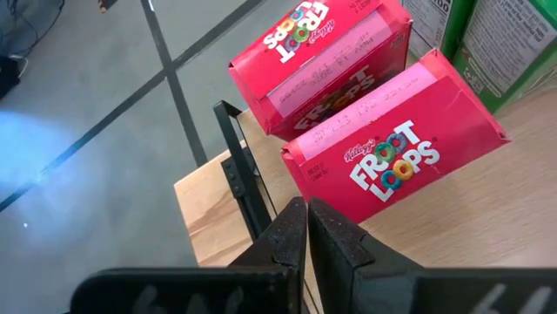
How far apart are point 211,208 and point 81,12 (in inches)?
101.31

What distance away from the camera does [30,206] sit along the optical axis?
2068mm

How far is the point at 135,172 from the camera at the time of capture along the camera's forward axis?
168.1 centimetres

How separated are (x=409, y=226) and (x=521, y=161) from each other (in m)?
0.083

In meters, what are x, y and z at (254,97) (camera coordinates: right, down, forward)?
(-0.012, -0.027, 0.124)

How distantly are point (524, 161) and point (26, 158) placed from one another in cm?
294.0

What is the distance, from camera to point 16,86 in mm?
2411

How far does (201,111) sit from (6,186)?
1949 mm

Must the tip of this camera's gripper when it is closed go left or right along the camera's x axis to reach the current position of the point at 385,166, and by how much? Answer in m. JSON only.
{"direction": "right", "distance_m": 0.030}

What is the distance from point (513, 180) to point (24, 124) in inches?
120.81

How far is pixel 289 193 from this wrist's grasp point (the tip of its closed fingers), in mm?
134

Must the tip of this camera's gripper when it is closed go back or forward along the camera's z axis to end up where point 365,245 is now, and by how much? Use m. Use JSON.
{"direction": "back", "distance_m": 0.042}

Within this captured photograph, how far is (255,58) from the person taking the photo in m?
0.125

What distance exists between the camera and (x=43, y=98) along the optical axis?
2215 millimetres

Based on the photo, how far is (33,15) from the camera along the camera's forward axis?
2442mm

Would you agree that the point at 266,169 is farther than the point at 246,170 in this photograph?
Yes

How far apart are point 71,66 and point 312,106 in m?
2.648

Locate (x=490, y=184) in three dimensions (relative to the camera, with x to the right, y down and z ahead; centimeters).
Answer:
(14.1, 1.7, 18.8)

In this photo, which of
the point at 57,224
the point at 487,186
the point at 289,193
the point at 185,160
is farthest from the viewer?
the point at 57,224

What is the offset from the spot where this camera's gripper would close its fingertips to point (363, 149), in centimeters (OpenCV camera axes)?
(2.3, -2.3, 0.2)

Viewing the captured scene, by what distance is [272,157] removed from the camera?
0.838 feet

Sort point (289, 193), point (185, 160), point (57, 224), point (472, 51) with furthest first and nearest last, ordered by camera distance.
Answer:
point (57, 224), point (185, 160), point (289, 193), point (472, 51)

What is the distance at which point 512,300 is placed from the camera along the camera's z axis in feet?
0.119

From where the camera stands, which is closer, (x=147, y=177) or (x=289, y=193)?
(x=289, y=193)

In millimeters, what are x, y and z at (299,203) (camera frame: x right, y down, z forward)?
(7, 15, 98)

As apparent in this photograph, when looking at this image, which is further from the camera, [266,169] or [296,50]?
[266,169]

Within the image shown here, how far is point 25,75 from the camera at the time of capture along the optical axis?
2.377 meters
